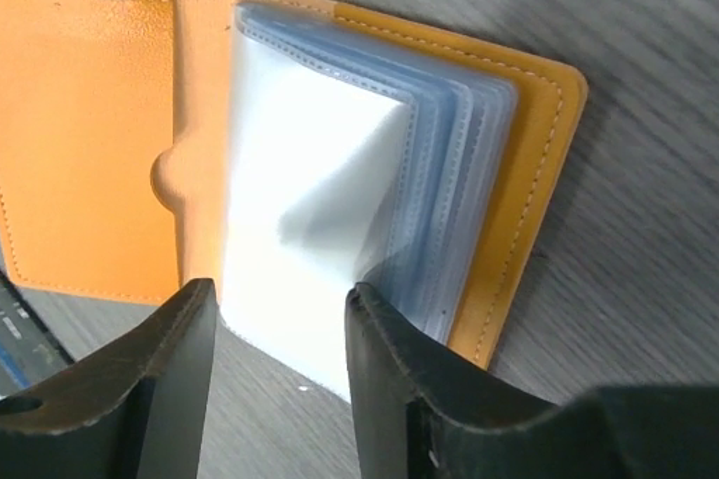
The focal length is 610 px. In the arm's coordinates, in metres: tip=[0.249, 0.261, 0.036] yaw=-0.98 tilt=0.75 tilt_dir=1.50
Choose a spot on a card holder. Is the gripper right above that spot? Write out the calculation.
Card holder: at (100, 136)
Where the gripper would land: (303, 275)
Error right in the picture ≈ -0.058 m
Error up in the picture ≈ 0.030 m
Picture right, in the arm's axes = (cos(yaw), sin(yaw)) = (cos(-0.98), sin(-0.98)) = (0.557, -0.830)
Picture up, in the arm's axes = (-sin(yaw), cos(yaw)) = (0.830, 0.557)
Move = error right * picture right + error up * picture up = -0.058 * (0.557, -0.830) + 0.030 * (0.830, 0.557) = (-0.007, 0.065) m
Target = tip + move = (0.249, 0.261) + (-0.007, 0.065) = (0.242, 0.326) m
Distance to move = sqrt((-0.007)^2 + 0.065^2) = 0.065 m
Lined up (within 0.02 m)? 0.065 >= 0.02, so no
